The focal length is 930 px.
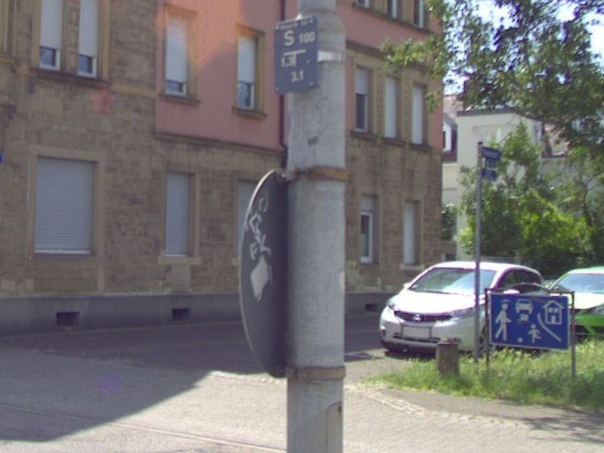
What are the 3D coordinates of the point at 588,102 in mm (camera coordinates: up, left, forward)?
(1618, -3742, 13637)

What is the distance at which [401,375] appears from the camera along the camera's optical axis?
12397mm

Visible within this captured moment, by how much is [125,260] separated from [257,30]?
695 centimetres

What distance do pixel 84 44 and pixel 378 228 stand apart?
36.9 feet

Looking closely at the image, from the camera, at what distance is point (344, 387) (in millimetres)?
11411

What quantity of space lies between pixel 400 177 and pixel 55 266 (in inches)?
500

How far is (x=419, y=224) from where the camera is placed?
28381 mm

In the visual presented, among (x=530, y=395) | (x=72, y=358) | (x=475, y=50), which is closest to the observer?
(x=530, y=395)

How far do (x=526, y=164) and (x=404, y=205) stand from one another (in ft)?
24.3

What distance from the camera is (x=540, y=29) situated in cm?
1405

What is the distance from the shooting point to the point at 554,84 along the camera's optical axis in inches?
543

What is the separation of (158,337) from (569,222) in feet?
66.6

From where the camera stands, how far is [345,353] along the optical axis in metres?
15.3

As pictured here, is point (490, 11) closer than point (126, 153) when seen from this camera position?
Yes

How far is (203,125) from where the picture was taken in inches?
815

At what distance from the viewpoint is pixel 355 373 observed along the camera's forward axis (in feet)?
42.3

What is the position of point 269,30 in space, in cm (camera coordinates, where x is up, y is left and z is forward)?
(460, 81, 2271)

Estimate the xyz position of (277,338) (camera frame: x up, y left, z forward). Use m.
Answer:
(-2.00, 0.47, 17.36)

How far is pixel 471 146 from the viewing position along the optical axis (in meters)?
41.0

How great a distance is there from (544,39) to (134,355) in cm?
738

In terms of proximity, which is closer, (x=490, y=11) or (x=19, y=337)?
(x=490, y=11)

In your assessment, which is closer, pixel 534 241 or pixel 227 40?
pixel 227 40

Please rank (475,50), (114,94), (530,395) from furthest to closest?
(114,94) > (475,50) > (530,395)
